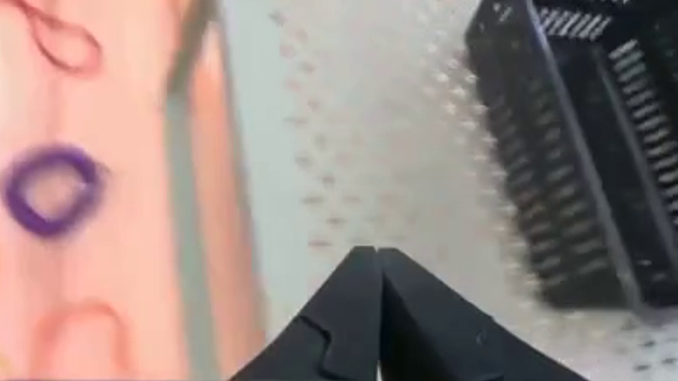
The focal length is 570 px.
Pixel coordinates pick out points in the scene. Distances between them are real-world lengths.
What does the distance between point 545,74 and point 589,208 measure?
0.051 m

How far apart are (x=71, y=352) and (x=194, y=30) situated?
0.593ft

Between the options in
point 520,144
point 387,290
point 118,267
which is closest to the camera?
point 387,290

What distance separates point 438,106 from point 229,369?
0.187 meters

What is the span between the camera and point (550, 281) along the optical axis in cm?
22.0

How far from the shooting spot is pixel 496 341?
69mm

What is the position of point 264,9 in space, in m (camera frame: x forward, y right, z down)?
(0.227, -0.030, -0.073)

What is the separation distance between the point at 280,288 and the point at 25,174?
0.206m

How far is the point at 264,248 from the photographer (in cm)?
19.1

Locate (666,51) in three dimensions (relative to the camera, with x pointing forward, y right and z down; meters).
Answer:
(0.269, 0.155, -0.066)

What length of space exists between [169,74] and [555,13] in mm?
224

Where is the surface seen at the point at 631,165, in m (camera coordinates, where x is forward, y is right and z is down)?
(0.273, 0.140, -0.012)

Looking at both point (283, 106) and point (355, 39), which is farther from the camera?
point (355, 39)

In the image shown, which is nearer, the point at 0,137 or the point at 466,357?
the point at 466,357

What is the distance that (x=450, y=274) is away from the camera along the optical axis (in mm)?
214

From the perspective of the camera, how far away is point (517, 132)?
8.90 inches

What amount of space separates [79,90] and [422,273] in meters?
0.315

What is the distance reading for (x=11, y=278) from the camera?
29.5 cm

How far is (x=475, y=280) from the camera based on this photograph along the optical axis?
217mm

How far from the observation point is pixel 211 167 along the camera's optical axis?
1.178ft

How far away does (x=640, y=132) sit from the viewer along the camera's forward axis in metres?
0.280

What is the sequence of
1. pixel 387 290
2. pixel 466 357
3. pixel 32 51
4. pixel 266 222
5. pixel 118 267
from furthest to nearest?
pixel 32 51, pixel 118 267, pixel 266 222, pixel 387 290, pixel 466 357

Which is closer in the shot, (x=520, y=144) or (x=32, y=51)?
(x=520, y=144)
